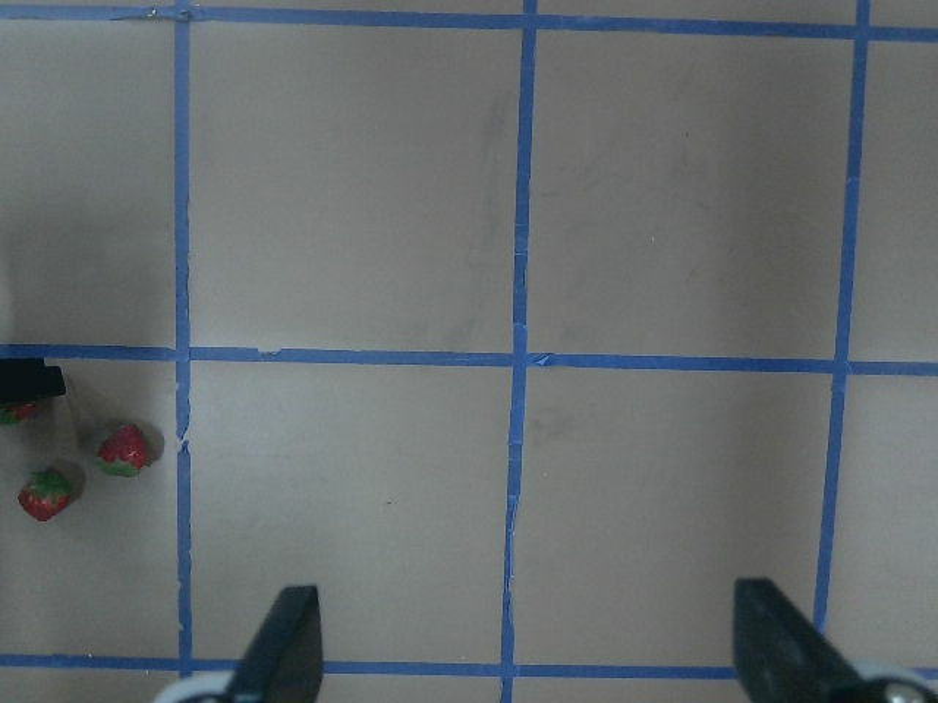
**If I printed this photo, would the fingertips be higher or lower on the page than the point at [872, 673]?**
Higher.

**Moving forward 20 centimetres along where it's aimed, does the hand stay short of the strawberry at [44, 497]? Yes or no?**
Yes.

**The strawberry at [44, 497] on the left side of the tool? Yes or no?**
Yes.

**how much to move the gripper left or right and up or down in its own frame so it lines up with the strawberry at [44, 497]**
Left 31.3 centimetres, down 7.5 centimetres.

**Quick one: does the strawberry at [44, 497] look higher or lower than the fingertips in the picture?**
Higher.

